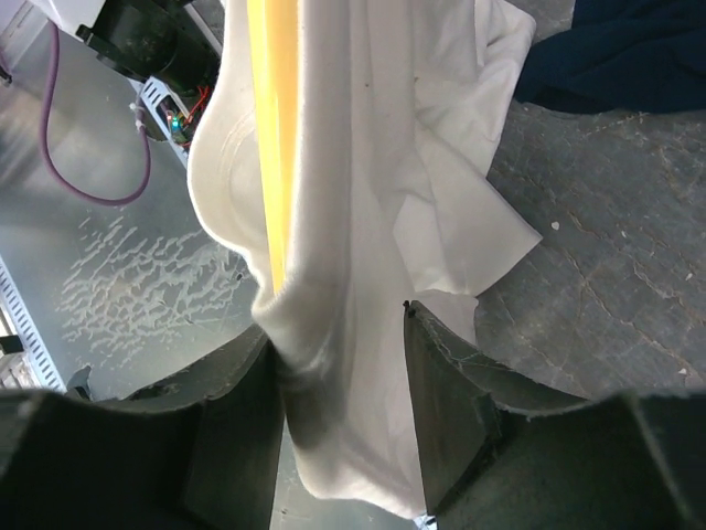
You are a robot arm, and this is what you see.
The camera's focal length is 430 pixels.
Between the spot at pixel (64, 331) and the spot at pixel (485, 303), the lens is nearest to the spot at pixel (485, 303).
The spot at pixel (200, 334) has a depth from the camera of 516 millimetres.
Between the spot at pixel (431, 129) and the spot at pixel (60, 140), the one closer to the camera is the spot at pixel (431, 129).
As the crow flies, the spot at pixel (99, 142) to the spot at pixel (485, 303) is 541 millimetres.
